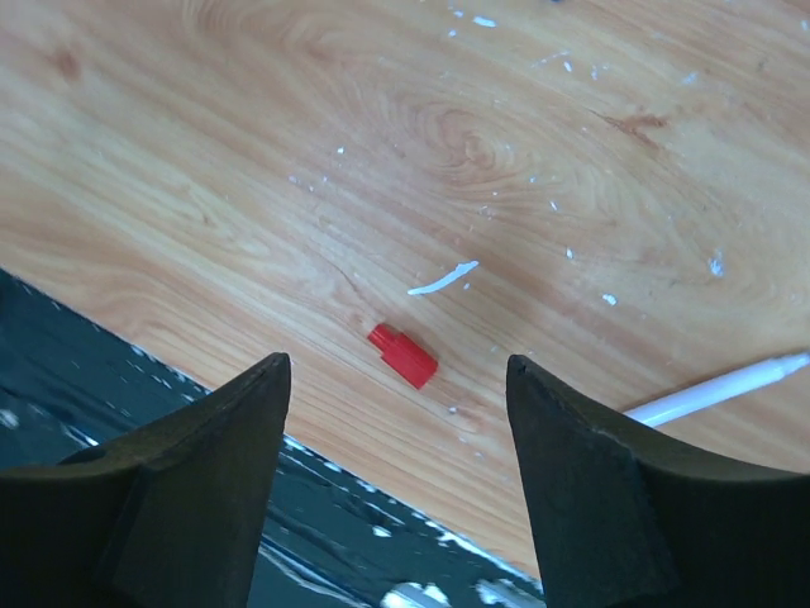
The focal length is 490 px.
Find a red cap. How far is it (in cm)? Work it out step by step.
Position in the image: (411, 361)
Edge pixels: (373, 329), (429, 377)
Size in the image = √((429 − 373)² + (377 − 329)²) = 74 px
Actual size ≈ 3.3 cm
Distance = focal length × actual size / size in the image = 490 × 3.3 / 74 = 21.9 cm
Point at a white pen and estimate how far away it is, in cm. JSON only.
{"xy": [766, 373], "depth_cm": 19.7}
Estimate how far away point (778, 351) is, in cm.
20.1
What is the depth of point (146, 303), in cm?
25.2
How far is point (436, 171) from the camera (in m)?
0.212
